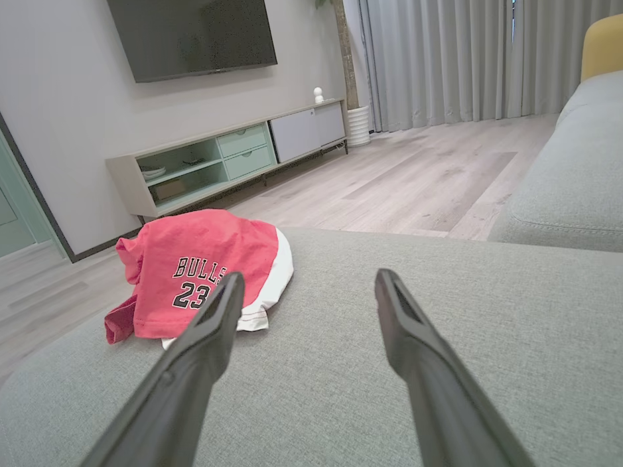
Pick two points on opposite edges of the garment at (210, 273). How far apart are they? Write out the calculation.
Physical size ~ 18.1 cm
Endpoints: (135, 287), (291, 259)
Apparent size = sqrt((291 - 135)**2 + (287 - 259)**2) = 158 px
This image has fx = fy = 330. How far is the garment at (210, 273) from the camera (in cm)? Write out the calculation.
Distance = focal length * physical size / apparent size = 330 * 18.1 / 158 = 37.8 cm
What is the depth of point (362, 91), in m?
3.723
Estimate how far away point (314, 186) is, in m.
2.291
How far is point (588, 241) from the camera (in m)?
0.448
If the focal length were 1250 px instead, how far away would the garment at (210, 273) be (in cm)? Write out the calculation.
Distance = focal length * physical size / apparent size = 1250 * 18.1 / 158 = 143.2 cm
